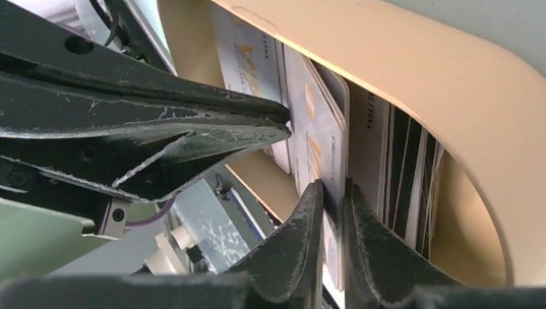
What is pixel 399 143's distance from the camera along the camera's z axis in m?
0.13

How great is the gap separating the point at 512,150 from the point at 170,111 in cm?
11.8

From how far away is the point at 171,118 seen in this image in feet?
0.54

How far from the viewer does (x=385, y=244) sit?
0.09 meters

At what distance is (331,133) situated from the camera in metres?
0.13

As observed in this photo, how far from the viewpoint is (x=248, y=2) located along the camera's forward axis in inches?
5.51

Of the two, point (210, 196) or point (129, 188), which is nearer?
point (129, 188)

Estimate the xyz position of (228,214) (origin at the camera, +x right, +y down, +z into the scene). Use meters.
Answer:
(-0.046, 0.064, 0.484)

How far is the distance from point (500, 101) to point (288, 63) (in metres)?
0.08

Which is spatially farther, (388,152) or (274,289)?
(388,152)

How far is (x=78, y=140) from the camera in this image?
18.6 centimetres

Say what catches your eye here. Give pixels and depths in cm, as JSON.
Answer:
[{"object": "silvery card", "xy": [336, 140], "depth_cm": 13.1}, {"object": "beige tray", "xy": [474, 90], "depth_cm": 9.2}]

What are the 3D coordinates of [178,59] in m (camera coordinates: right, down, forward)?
(-0.046, -0.047, 0.225)

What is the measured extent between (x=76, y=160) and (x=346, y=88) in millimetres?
118

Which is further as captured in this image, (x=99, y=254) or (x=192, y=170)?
(x=99, y=254)

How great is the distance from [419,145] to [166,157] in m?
0.11

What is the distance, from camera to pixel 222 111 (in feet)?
0.55

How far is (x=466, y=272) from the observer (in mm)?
159
